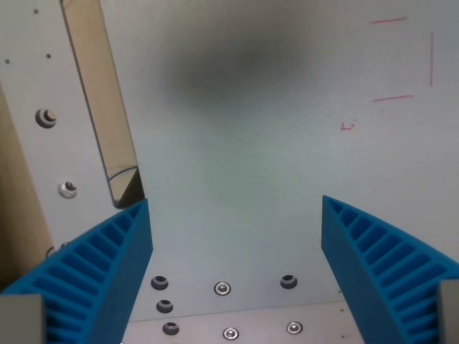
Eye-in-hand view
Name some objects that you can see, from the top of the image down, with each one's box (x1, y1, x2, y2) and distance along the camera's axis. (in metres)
metal screw: [58, 181, 77, 199], 0.415 m
metal screw: [214, 282, 231, 296], 0.461 m
metal screw: [287, 321, 303, 335], 0.479 m

